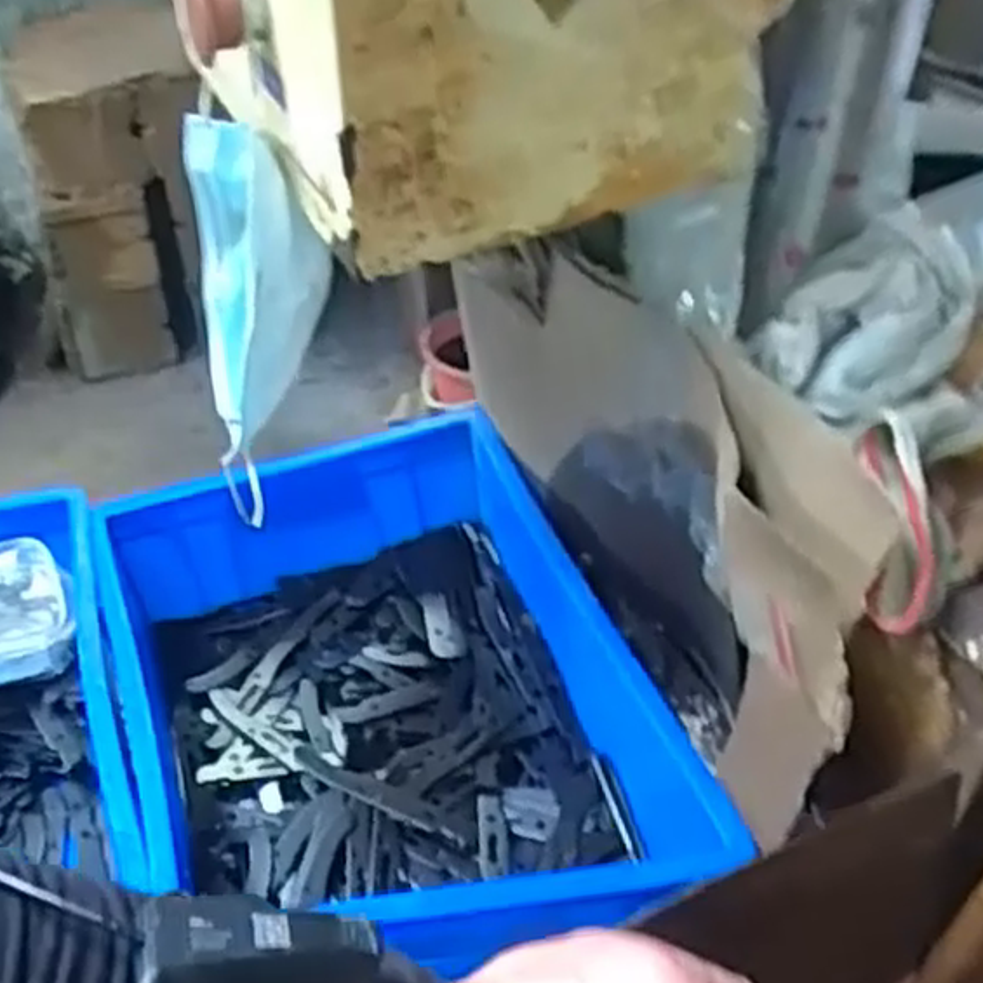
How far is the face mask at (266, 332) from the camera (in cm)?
62.3
